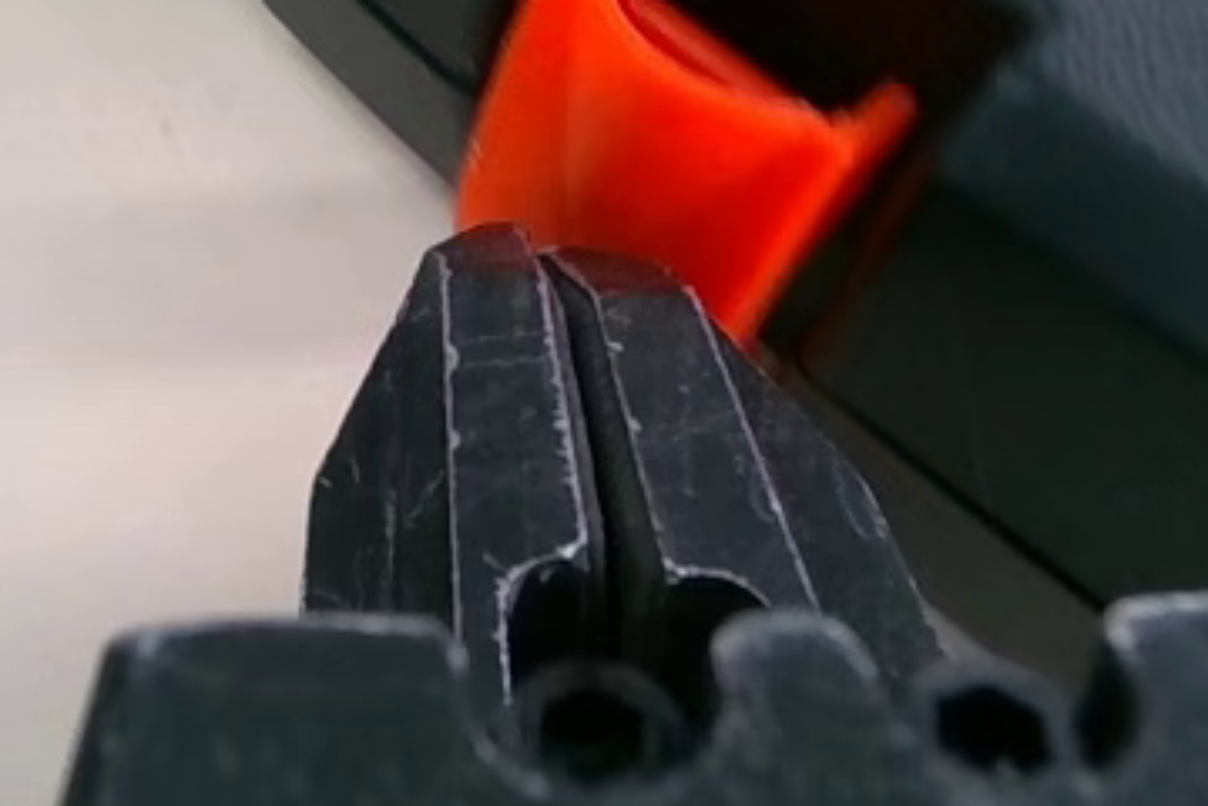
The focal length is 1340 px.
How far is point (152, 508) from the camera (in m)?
0.13
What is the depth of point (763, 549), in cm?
6.5
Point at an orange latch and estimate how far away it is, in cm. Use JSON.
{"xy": [679, 129], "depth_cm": 9.6}
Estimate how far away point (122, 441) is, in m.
0.14
